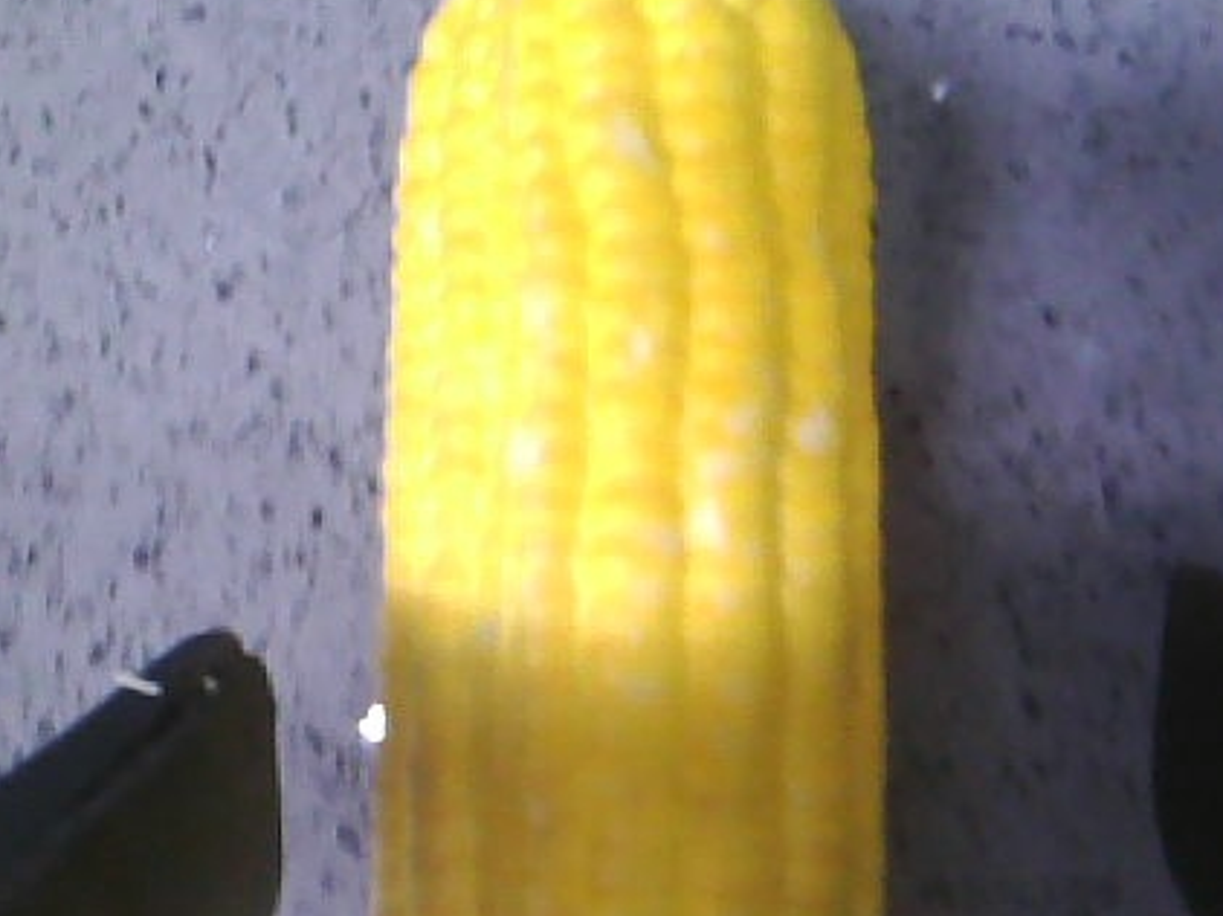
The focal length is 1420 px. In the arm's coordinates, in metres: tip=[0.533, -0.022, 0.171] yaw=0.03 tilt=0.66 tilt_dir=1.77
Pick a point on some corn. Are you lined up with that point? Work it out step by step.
Corn: pixel (633, 763)
Going straight down, the gripper lands at: (747, 731)
Gap right in the picture ≈ -0.010 m
Gap up in the picture ≈ -0.003 m
Picture right, in the arm's axes = (cos(yaw), sin(yaw)) = (cos(0.03), sin(0.03)) = (1.000, 0.030)
Picture up, in the arm's axes = (-sin(yaw), cos(yaw)) = (-0.030, 1.000)
Move = gap right * picture right + gap up * picture up = -0.010 * (1.000, 0.030) + (-0.003) * (-0.030, 1.000) = (-0.010, -0.003) m
Goal = tip + move = (0.533, -0.022) + (-0.010, -0.003) = (0.523, -0.025) m
Distance to move = sqrt((-0.010)^2 + (-0.003)^2) = 0.010 m
Lined up (within 0.02 m)? 0.010 < 0.02, so yes
